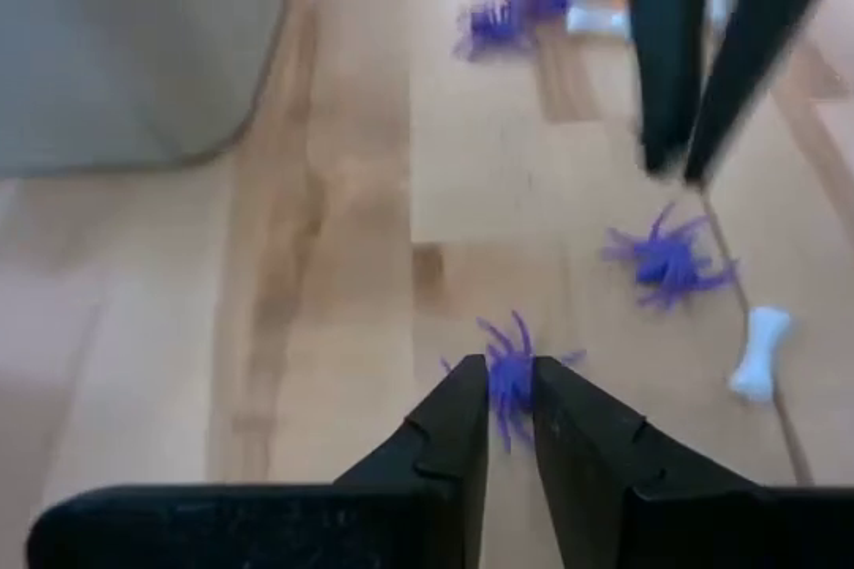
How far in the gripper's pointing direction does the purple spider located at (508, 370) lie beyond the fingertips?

16 millimetres.

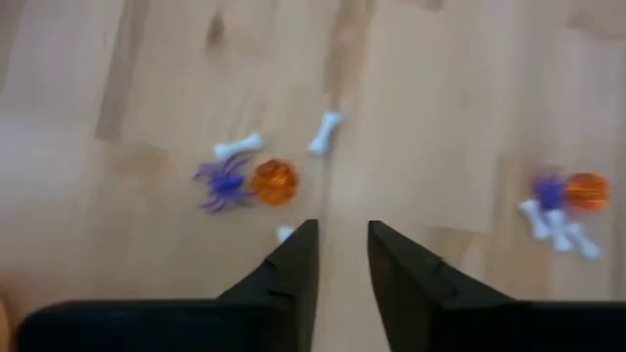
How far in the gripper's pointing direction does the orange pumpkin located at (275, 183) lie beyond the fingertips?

56 millimetres.

